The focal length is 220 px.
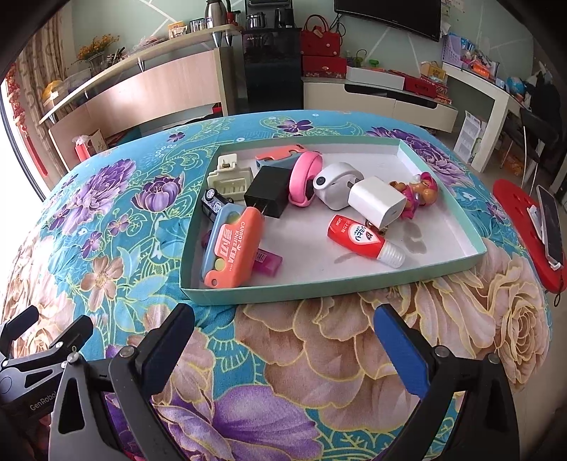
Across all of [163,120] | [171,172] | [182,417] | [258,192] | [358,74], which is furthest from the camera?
[163,120]

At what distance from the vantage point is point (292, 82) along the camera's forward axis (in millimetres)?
1008

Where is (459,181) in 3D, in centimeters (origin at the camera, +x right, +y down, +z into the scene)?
(29.4, -10.4, 26.0)

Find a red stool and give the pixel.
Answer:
[524,227]

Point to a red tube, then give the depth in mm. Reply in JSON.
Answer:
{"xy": [361, 239], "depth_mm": 179}

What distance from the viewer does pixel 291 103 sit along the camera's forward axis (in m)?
1.116

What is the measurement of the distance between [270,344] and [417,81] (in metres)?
1.852

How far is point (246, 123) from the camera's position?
15.14 inches

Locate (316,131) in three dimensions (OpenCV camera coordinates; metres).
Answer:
(0.062, -0.203, 0.354)

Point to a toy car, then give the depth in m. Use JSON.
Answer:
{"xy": [212, 204], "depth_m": 0.204}

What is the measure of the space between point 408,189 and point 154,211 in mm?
314

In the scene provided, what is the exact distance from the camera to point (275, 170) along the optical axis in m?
0.230

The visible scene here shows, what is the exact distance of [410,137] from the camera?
1.144ft

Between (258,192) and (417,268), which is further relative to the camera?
(258,192)

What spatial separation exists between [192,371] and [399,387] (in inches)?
6.17

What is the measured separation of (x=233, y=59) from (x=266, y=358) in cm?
155.1

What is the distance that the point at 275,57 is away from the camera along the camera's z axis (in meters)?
0.868

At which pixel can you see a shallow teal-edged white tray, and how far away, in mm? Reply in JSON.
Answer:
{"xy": [319, 294], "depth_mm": 163}

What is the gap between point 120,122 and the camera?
1.116m

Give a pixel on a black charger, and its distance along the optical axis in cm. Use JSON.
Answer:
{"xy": [269, 193], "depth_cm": 21.1}

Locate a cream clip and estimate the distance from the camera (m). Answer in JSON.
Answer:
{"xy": [228, 179], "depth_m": 0.230}

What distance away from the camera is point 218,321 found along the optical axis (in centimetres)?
16.3

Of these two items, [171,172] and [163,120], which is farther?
[163,120]
